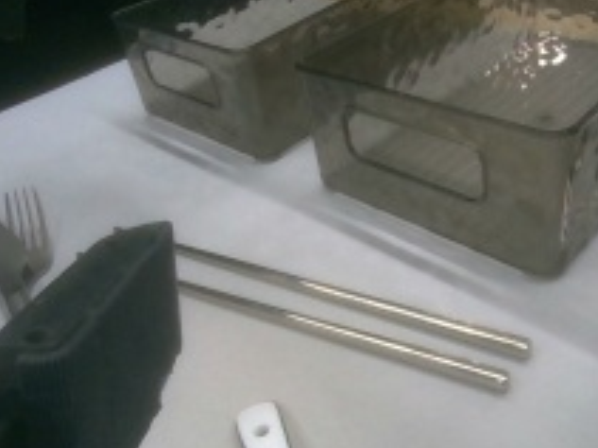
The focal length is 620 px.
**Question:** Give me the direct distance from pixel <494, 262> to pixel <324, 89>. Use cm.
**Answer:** 12.0

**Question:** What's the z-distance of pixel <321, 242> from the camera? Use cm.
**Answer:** 32.3

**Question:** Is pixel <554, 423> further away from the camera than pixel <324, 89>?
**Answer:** No.

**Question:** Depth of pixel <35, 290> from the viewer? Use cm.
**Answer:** 33.9

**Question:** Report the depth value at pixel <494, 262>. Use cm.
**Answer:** 28.7

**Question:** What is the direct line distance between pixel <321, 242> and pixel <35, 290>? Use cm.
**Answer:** 15.5

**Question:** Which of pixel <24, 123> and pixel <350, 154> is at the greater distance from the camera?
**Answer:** pixel <24, 123>

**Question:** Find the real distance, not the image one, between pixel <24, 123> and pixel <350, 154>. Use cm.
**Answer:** 31.6

